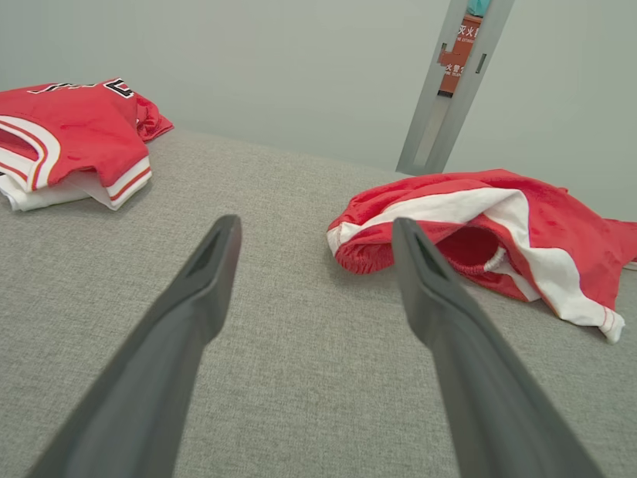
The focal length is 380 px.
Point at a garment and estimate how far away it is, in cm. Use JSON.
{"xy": [519, 236], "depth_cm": 26.7}
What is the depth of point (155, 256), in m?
0.266
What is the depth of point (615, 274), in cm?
31.9
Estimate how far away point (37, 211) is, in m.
0.287
